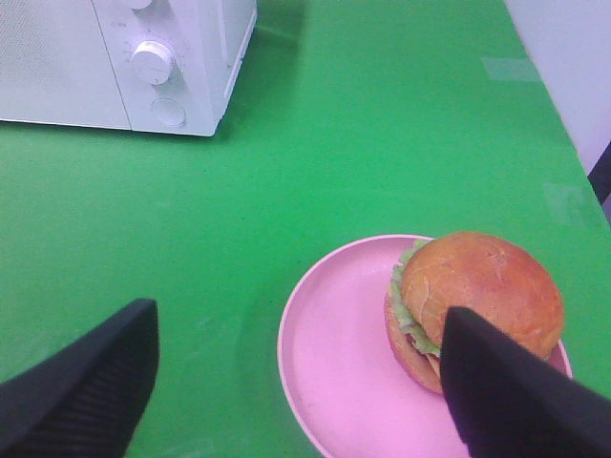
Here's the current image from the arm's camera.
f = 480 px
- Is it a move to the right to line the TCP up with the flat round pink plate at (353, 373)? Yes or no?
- yes
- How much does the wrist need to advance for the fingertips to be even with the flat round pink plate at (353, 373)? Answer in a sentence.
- The gripper's remaining advance to be level with the flat round pink plate at (353, 373) is 0.196 m.
